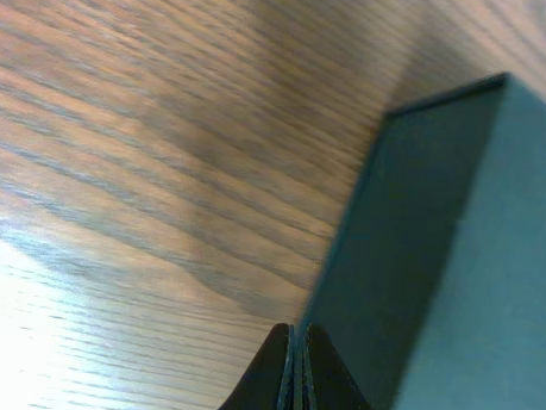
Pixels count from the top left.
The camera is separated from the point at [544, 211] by 14 cm.
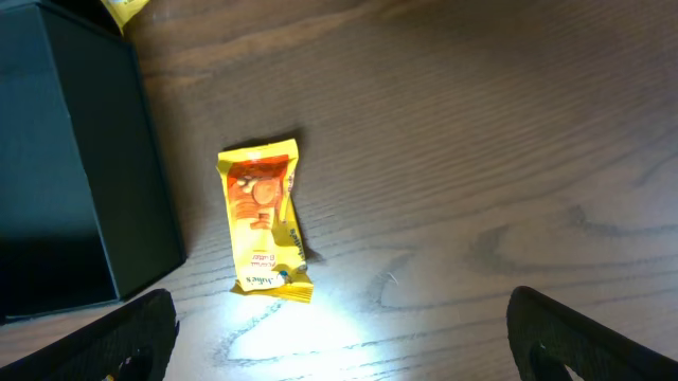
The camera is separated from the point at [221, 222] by 28 cm.
